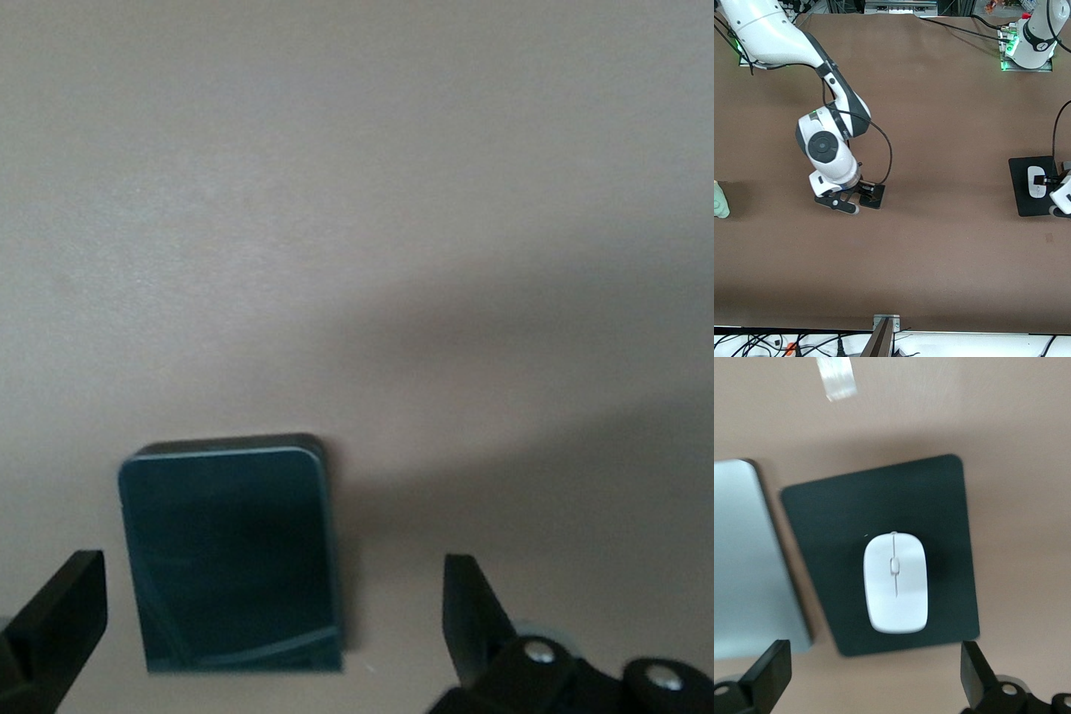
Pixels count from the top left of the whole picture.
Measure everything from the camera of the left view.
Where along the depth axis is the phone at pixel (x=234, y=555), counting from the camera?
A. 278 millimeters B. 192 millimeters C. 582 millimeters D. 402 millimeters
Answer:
B.
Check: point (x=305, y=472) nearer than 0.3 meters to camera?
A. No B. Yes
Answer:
B.
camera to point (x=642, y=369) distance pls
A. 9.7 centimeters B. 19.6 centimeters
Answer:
B.
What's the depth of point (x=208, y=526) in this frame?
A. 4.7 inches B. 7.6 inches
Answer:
B.
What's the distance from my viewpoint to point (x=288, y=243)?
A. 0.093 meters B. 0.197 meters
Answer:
B.
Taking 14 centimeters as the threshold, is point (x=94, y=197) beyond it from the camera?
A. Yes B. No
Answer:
A.
